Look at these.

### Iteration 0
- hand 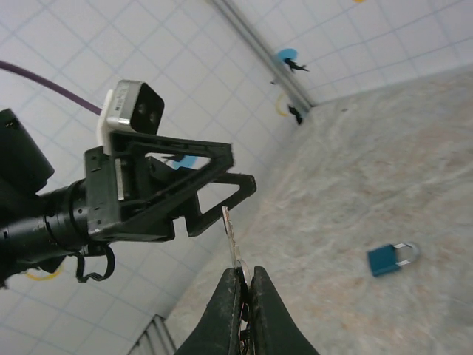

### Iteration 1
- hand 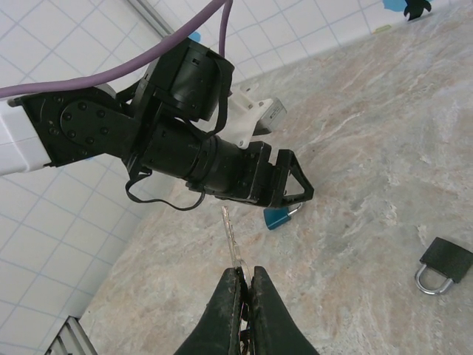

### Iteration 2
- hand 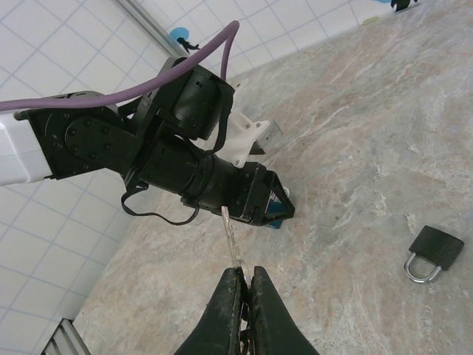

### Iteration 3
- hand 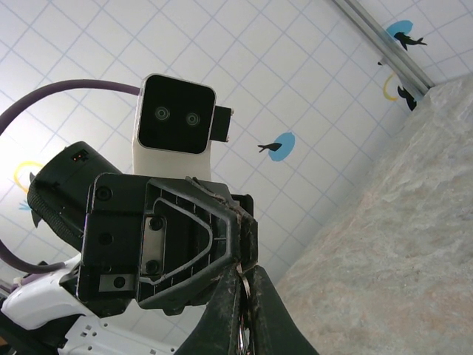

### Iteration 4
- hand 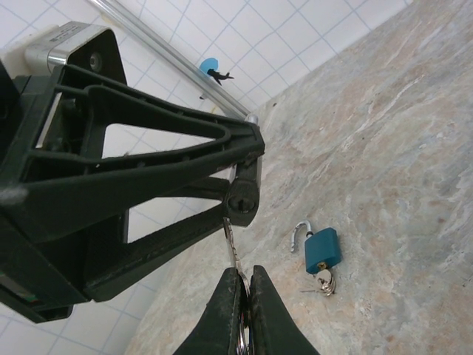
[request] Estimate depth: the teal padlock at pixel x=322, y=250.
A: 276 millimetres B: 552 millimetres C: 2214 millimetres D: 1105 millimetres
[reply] A: 276 millimetres
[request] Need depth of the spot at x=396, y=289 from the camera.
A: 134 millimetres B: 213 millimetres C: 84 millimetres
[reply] B: 213 millimetres
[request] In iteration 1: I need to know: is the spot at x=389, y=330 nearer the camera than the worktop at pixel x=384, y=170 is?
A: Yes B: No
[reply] A: Yes
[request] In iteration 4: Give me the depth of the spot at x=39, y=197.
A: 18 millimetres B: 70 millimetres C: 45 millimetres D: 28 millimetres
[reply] B: 70 millimetres
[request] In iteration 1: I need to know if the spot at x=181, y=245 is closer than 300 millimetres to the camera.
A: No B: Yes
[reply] A: No
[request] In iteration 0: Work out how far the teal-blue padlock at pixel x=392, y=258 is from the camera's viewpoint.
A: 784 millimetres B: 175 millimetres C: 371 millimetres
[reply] C: 371 millimetres
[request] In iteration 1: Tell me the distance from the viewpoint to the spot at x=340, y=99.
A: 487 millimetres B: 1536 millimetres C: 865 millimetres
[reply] A: 487 millimetres
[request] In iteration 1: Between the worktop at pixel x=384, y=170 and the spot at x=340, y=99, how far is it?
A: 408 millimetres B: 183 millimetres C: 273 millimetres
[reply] B: 183 millimetres
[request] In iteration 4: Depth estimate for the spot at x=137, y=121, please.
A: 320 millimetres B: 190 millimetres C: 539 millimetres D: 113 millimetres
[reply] D: 113 millimetres
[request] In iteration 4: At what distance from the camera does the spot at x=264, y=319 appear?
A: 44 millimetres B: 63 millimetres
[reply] B: 63 millimetres
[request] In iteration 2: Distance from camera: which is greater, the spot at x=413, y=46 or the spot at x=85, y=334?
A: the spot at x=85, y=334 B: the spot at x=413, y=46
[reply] A: the spot at x=85, y=334
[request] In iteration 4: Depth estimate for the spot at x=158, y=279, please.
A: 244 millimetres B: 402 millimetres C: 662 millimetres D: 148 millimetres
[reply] C: 662 millimetres
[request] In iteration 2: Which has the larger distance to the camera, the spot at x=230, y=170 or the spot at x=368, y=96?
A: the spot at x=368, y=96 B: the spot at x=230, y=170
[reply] A: the spot at x=368, y=96
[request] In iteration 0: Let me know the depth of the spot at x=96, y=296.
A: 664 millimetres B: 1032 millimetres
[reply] A: 664 millimetres
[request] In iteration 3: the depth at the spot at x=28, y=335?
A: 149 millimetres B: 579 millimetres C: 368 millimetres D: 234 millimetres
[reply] C: 368 millimetres
